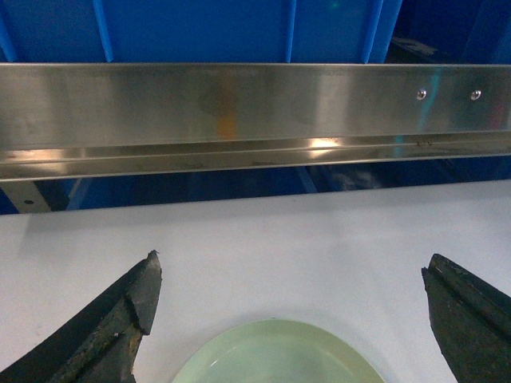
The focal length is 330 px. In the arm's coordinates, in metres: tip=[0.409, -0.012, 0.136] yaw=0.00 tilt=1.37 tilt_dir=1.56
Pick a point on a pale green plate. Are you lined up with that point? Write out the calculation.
Pale green plate: at (272, 350)
Going straight down, the gripper lands: below the image
Offset right in the image ≈ 0.008 m
Offset up in the image ≈ 0.055 m
Image right, in the arm's axes = (cos(yaw), sin(yaw)) = (cos(0.00), sin(0.00)) = (1.000, 0.000)
Image up, in the arm's axes = (-sin(yaw), cos(yaw)) = (0.000, 1.000)
Move = offset right × image right + offset up × image up = 0.008 × (1.000, 0.000) + 0.055 × (0.000, 1.000) = (0.008, 0.055) m
Goal = tip + move = (0.409, -0.012) + (0.008, 0.055) = (0.417, 0.043) m
Distance to move = √(0.008² + 0.055²) = 0.056 m
Lined up (within 0.02 m)? 0.056 ≥ 0.02, so no
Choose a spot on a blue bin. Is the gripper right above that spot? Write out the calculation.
Blue bin: at (61, 31)
Going straight down, the gripper lands: below the image
Offset right in the image ≈ -0.144 m
Offset up in the image ≈ 0.183 m
Image right, in the arm's axes = (cos(yaw), sin(yaw)) = (cos(0.00), sin(0.00)) = (1.000, 0.000)
Image up, in the arm's axes = (-sin(yaw), cos(yaw)) = (0.000, 1.000)
Move = offset right × image right + offset up × image up = -0.144 × (1.000, 0.000) + 0.183 × (0.000, 1.000) = (-0.144, 0.183) m
Goal = tip + move = (0.409, -0.012) + (-0.144, 0.183) = (0.265, 0.171) m
Distance to move = √((-0.144)² + 0.183²) = 0.233 m
Lined up (within 0.02 m)? 0.233 ≥ 0.02, so no
